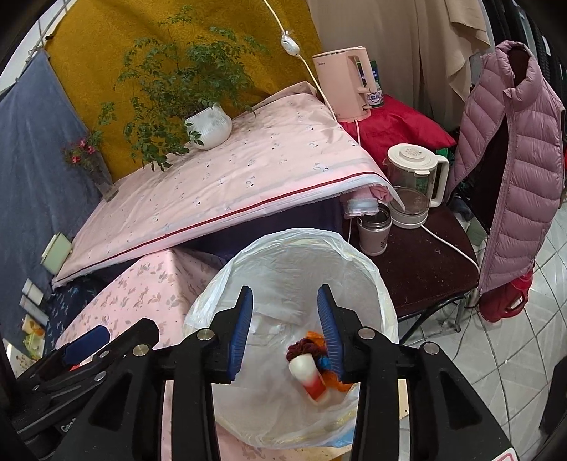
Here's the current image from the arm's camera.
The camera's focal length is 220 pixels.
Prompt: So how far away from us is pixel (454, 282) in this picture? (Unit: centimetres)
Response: 42.5

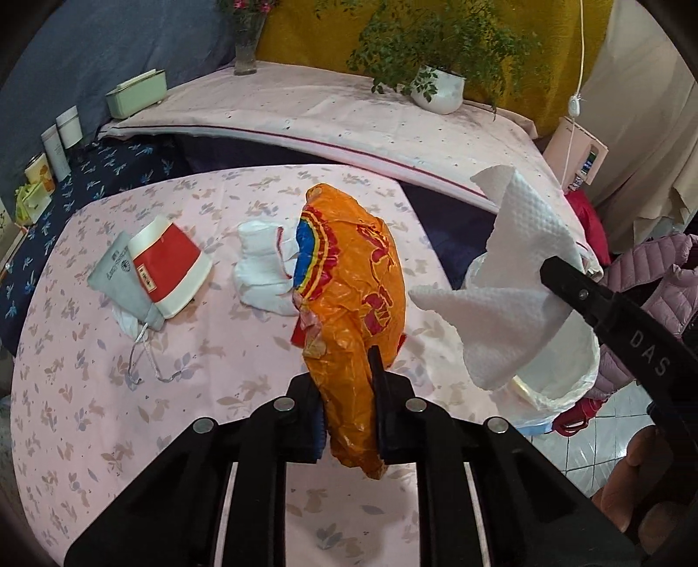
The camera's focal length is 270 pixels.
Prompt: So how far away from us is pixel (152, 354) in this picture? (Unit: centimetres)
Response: 21.4

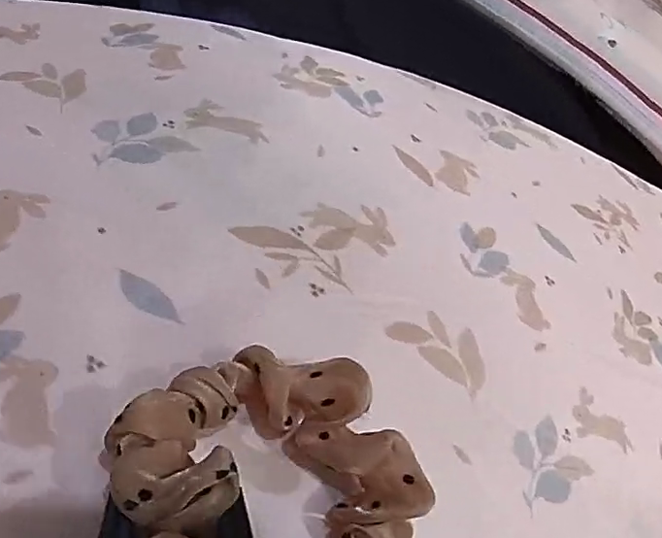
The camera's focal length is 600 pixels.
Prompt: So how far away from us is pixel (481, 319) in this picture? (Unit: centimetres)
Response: 18.9

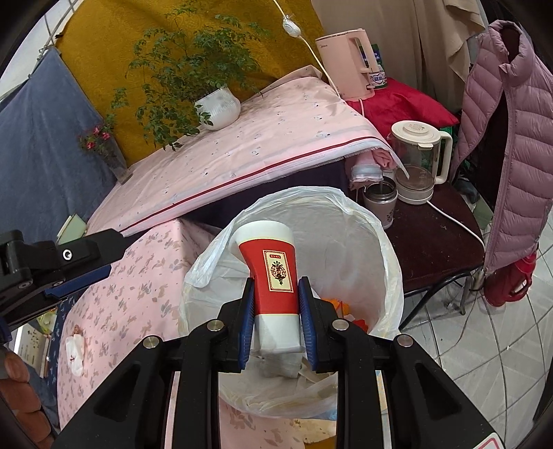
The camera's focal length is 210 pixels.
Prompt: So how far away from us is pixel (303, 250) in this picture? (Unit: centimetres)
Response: 34.4

